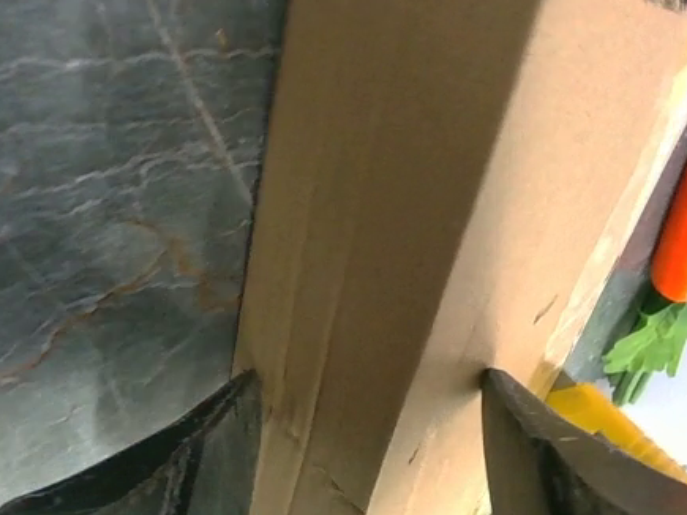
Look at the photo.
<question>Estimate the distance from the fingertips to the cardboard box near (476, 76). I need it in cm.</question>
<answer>8.1</answer>
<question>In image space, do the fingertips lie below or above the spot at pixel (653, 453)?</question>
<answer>above</answer>
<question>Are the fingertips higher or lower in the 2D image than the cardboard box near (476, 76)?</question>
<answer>lower</answer>
